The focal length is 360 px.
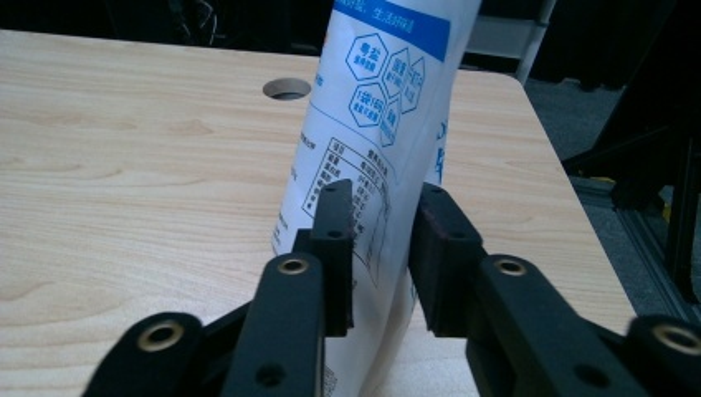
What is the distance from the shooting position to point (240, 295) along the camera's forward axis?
195 mm

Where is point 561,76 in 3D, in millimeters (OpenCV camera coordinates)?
(1043, -599, 1761)

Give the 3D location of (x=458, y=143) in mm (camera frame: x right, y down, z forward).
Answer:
(93, -47, 307)

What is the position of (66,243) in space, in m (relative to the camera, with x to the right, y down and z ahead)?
(-0.172, 0.028, 0.216)

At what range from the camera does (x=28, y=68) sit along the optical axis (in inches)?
14.97

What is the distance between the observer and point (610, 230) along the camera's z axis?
1.099m

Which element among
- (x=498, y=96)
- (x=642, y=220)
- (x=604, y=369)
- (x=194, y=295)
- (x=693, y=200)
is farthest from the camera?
(x=642, y=220)

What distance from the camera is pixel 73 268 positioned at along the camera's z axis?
0.204 metres

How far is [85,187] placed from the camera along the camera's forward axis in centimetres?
25.2

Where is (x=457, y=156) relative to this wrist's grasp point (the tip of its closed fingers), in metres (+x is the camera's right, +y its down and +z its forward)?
(0.079, -0.041, 0.182)

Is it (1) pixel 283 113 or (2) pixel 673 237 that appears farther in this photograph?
(2) pixel 673 237

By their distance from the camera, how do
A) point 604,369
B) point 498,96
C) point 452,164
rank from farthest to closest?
point 498,96 → point 452,164 → point 604,369

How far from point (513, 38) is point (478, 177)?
4.538ft

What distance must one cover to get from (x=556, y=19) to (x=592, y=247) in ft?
5.337

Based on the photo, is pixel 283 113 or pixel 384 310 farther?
pixel 283 113

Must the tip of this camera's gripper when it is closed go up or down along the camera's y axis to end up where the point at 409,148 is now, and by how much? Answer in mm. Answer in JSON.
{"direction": "up", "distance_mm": 18}

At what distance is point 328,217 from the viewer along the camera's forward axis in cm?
8.0

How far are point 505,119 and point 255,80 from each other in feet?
0.837

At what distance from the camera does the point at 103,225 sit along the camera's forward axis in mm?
228

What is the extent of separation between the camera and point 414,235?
0.298 ft

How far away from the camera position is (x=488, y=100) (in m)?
0.365

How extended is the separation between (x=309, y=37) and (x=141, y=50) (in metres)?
1.293

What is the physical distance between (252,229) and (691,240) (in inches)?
46.38

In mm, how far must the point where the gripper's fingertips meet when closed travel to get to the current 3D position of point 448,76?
49

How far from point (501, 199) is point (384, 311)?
0.634 feet

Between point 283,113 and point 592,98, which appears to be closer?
point 283,113

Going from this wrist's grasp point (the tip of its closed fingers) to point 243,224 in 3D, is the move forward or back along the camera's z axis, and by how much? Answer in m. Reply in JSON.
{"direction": "forward", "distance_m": 0.121}
